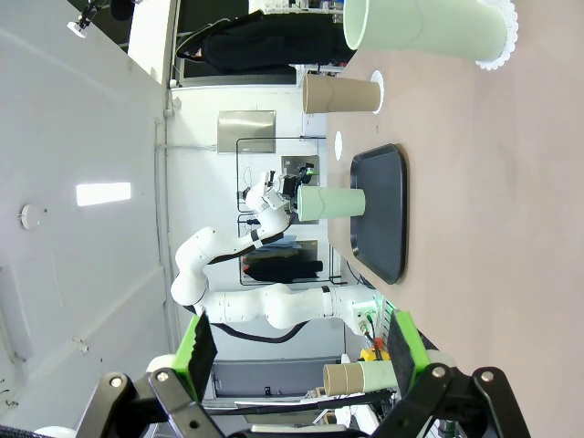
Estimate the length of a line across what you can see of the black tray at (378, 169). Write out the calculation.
True size ≈ 26.3 cm
Opposite edges: (378, 148), (378, 276)
Apparent size = 276 - 148 = 128 px
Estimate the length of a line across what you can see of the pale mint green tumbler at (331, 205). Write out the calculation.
True size ≈ 6.9 cm
Opposite edges: (331, 188), (331, 217)
Apparent size = 217 - 188 = 29 px
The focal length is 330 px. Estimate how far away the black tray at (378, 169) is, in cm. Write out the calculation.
Distance = focal length · true size / apparent size = 330 · 26.3 / 128 = 67.8 cm
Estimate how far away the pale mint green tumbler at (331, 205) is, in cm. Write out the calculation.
Distance = focal length · true size / apparent size = 330 · 6.9 / 29 = 78.5 cm
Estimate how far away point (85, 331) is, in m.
2.102
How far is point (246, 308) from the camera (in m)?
1.092
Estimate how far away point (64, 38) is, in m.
1.621
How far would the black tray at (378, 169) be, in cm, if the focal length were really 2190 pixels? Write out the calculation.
Distance = focal length · true size / apparent size = 2190 · 26.3 / 128 = 450.0 cm
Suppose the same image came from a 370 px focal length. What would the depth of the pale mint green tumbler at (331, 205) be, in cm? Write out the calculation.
Distance = focal length · true size / apparent size = 370 · 6.9 / 29 = 88.0 cm
